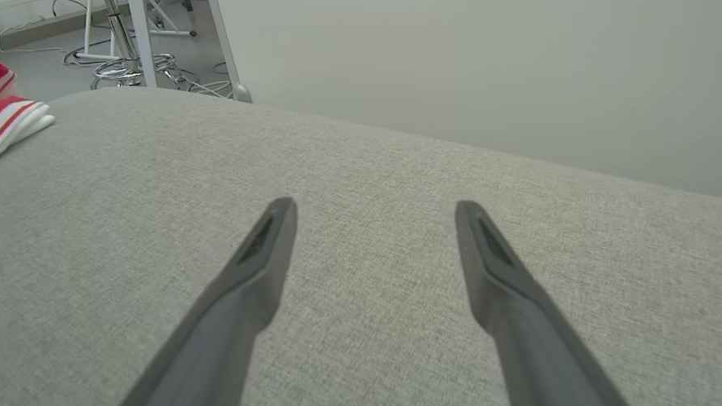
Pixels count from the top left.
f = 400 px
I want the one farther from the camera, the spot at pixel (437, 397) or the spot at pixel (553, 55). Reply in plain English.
It's the spot at pixel (553, 55).
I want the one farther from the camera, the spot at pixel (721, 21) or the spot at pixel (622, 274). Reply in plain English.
It's the spot at pixel (721, 21).
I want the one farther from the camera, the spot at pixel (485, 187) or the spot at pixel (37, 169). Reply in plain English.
It's the spot at pixel (37, 169).
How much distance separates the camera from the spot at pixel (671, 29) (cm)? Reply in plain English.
About 35.5 cm.
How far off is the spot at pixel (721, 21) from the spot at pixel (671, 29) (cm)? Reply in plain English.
Estimated: 3.7 cm.
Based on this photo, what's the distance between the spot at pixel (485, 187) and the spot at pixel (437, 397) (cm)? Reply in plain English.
~14.7 cm
